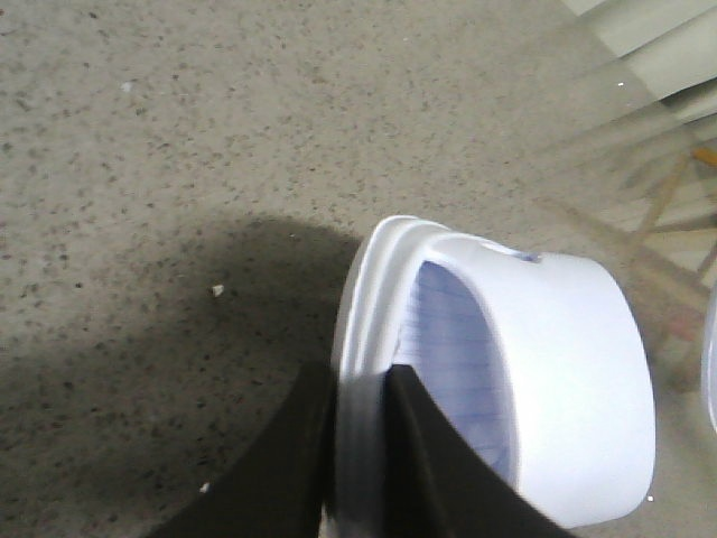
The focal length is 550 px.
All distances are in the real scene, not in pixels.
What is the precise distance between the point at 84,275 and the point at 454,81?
0.899ft

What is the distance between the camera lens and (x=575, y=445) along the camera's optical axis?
14.4cm

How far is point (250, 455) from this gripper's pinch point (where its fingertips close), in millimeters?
41

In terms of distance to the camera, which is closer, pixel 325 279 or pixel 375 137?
pixel 325 279

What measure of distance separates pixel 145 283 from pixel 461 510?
0.135m

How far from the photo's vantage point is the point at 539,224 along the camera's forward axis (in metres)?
0.408

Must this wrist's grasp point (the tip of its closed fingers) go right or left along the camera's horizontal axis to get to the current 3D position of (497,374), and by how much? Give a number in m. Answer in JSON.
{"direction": "right", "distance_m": 0.035}

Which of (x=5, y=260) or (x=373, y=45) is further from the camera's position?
(x=373, y=45)

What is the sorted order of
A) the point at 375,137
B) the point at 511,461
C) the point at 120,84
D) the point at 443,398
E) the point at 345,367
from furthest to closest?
the point at 375,137 → the point at 120,84 → the point at 443,398 → the point at 511,461 → the point at 345,367

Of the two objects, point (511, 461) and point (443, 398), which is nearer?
point (511, 461)

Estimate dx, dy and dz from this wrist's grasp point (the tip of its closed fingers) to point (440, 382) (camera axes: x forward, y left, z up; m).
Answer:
(0.046, -0.024, -0.007)

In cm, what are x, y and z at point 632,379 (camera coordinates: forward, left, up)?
(16.0, -7.8, -3.8)

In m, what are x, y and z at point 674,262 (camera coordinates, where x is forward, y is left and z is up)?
(0.656, -0.371, -0.019)

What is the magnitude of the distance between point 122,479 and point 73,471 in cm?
1.4

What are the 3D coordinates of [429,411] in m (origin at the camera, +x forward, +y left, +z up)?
(0.092, -0.012, -0.027)

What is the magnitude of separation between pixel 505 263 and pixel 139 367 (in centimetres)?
11.2

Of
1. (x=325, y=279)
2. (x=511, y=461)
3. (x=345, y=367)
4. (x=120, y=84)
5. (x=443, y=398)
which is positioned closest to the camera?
(x=345, y=367)

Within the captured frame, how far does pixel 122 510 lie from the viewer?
0.503 ft

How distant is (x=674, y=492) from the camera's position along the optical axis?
1.547ft

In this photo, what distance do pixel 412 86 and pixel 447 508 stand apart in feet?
0.944

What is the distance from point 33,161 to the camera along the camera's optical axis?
160mm

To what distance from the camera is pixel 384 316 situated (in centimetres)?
11.4

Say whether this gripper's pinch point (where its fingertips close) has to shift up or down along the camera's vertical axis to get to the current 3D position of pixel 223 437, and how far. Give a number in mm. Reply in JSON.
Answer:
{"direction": "down", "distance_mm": 29}

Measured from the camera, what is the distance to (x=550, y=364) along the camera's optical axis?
144 mm

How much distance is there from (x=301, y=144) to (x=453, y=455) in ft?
0.603

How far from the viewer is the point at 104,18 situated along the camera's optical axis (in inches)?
7.43

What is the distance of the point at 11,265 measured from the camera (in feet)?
0.489
